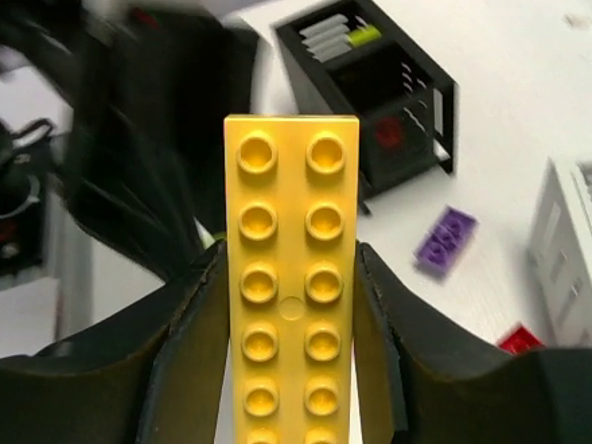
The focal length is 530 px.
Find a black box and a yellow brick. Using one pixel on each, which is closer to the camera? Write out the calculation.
Black box: at (353, 63), depth ~ 51.1 cm
Yellow brick: at (291, 164), depth ~ 12.8 cm
Compare the depths: 12.8 < 51.1
Closer: yellow brick
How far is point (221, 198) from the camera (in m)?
0.27
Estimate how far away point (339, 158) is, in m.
0.13
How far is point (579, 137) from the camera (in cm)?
56.1
